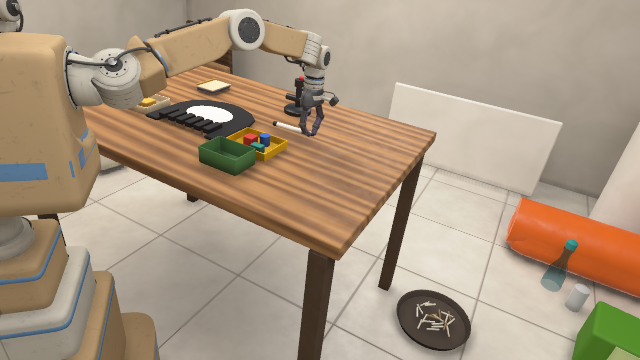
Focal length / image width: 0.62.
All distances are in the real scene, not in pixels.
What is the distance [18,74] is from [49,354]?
25.12 inches

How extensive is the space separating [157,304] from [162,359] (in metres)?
0.270

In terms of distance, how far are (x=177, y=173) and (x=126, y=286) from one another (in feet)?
3.125

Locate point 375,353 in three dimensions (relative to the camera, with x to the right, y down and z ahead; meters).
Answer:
(0.217, 0.679, 1.574)

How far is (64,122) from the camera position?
685 mm

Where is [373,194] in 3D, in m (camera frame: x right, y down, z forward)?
(0.142, 0.038, 1.065)

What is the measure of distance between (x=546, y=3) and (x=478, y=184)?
1217 millimetres

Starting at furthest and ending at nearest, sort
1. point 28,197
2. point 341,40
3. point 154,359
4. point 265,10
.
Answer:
point 265,10
point 341,40
point 154,359
point 28,197

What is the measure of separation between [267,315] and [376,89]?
2.190 metres

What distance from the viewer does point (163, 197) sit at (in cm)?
233.6

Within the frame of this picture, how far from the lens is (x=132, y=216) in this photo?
2158 mm

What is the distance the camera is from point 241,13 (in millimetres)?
882

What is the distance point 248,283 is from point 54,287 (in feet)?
3.202

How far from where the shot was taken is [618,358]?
1.460 metres

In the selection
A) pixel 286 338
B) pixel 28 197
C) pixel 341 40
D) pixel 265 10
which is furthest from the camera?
pixel 265 10

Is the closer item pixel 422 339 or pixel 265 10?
pixel 422 339

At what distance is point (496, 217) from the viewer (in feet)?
8.175

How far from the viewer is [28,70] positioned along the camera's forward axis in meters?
0.630

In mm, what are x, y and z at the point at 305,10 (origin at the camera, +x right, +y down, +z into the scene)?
(-120, -1400, 3319)

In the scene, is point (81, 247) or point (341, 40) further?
point (341, 40)

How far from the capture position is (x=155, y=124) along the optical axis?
1306mm

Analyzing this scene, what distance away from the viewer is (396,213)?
5.456 ft

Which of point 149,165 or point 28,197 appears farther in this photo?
point 149,165
